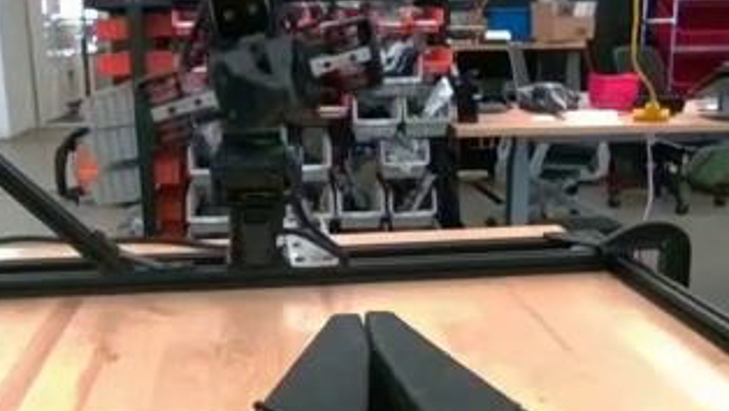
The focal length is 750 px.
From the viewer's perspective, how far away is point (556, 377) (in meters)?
0.562

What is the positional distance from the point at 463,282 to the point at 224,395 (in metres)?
0.311

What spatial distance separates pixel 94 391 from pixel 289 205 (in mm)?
288

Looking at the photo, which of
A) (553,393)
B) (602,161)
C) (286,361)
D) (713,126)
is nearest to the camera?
(553,393)

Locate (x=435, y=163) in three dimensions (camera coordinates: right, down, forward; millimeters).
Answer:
(212, -129, 2368)

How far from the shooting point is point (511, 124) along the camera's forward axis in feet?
7.732

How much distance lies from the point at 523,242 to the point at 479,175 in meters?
2.740

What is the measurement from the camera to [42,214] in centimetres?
70.0

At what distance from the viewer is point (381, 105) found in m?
2.272

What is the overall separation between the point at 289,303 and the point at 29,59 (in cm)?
487.4

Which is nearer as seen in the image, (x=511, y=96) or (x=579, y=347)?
(x=579, y=347)

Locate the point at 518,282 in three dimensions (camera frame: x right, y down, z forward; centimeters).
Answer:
(15.0, 7.6, 76.1)

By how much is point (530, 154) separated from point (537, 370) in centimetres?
220.1

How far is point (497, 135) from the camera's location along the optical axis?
2306mm

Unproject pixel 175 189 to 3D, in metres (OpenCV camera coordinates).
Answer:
(-0.661, -0.056, 2.553)

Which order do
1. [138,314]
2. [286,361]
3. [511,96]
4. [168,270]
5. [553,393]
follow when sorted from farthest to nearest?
[511,96]
[168,270]
[138,314]
[286,361]
[553,393]

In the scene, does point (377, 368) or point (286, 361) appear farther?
point (286, 361)

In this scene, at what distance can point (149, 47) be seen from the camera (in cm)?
247.9

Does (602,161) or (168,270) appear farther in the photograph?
(602,161)

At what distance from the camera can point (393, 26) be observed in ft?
7.315

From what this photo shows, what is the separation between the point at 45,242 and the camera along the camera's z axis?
0.833 meters

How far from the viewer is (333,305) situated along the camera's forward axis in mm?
699

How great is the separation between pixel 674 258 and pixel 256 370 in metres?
0.453
